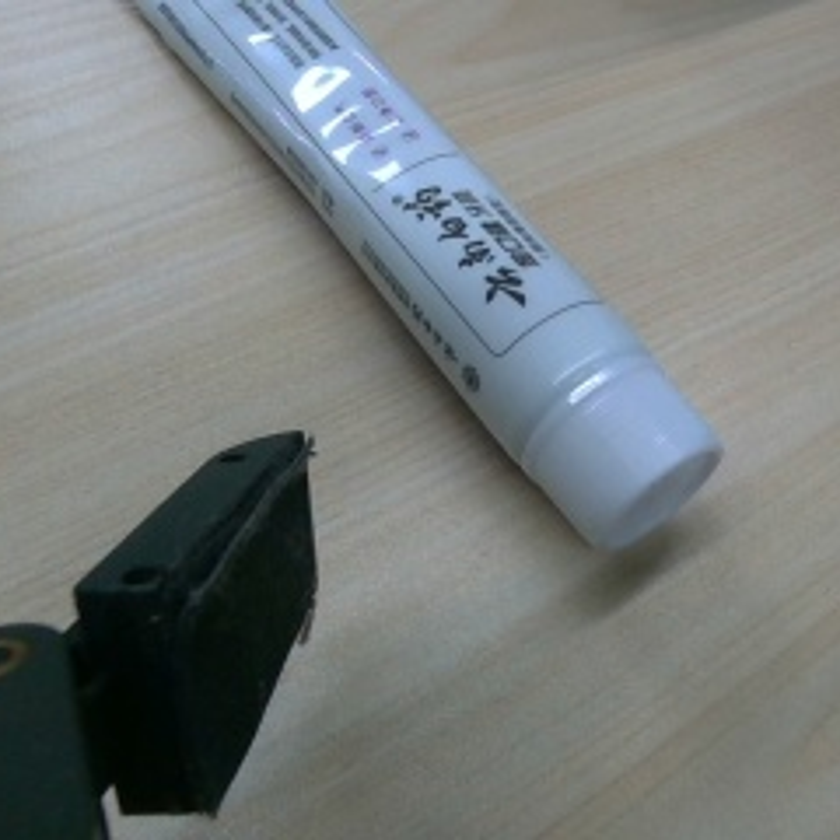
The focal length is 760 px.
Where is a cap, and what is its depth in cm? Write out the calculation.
Position in the image: (635, 481)
Opposite edges: (561, 510), (685, 402)
Apparent size = √((685 - 561)² + (510 - 402)²) = 164 px
Real size ≈ 2.6 cm
Depth = focal length · real size / apparent size = 760 · 2.6 / 164 = 12.0 cm
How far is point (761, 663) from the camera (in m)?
0.127
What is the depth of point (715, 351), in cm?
15.9
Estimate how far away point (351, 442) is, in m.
0.141
